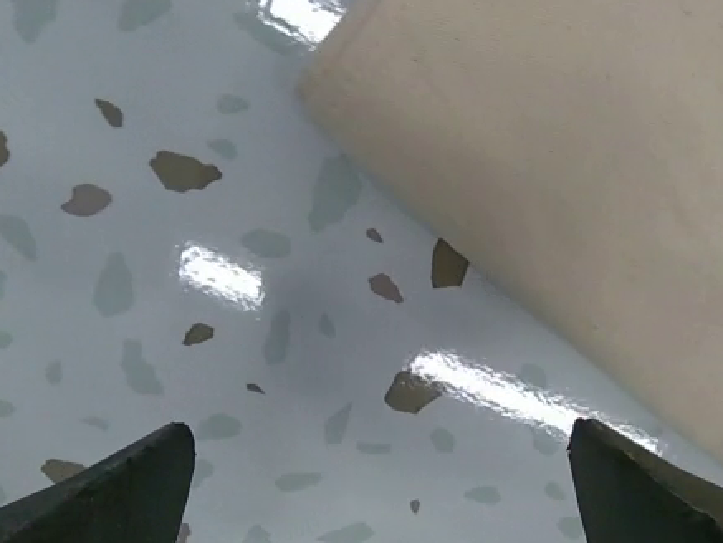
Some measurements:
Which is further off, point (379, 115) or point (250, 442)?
point (250, 442)
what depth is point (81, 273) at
19.5 cm
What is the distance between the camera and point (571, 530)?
20.2 cm
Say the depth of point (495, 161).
17.6 cm
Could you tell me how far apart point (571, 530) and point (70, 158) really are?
19.0 cm
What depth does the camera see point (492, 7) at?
16.7 cm
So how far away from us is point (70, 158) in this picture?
18.7 cm
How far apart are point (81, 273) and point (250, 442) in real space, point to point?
7.1 cm
